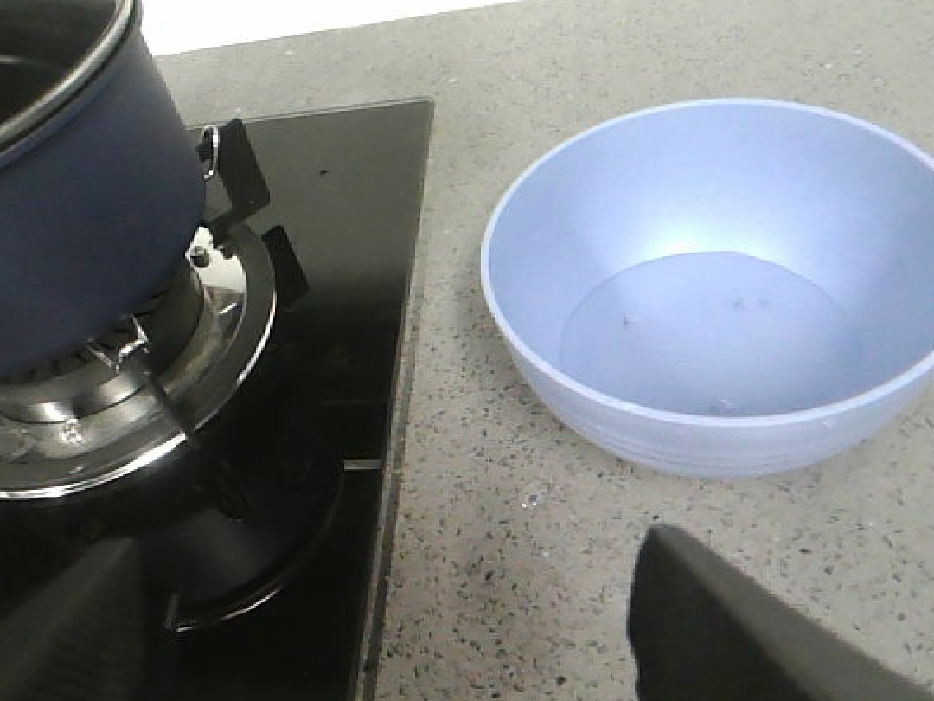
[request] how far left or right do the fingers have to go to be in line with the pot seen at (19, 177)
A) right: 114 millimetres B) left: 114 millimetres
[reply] B)
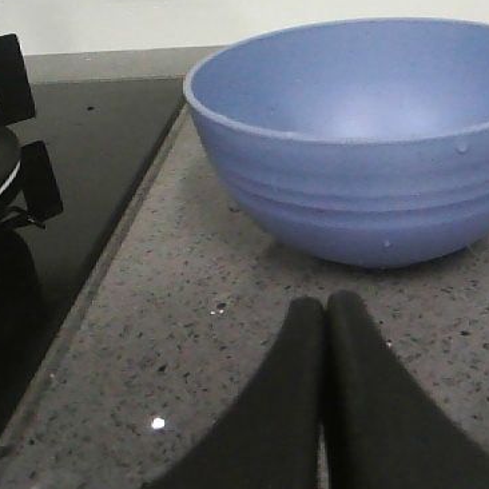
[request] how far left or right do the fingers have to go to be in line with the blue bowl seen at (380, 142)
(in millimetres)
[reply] right: 15 millimetres
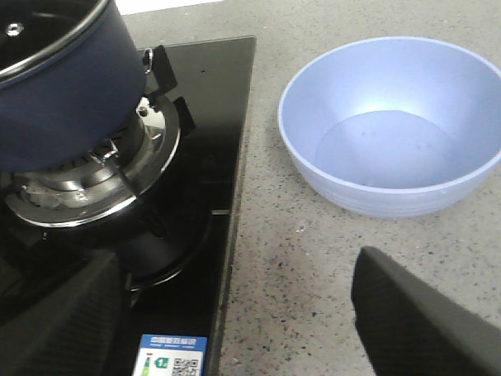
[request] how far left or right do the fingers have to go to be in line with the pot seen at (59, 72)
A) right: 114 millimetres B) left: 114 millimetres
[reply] B)
